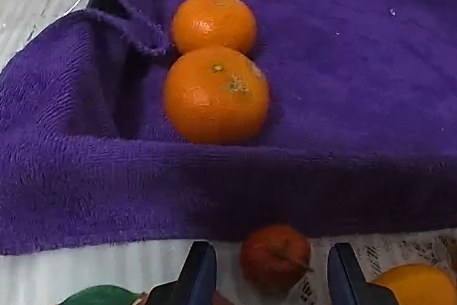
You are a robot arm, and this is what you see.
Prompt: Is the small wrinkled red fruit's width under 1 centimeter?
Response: Nope

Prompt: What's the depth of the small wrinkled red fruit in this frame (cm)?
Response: Looks like 11.6 centimeters.

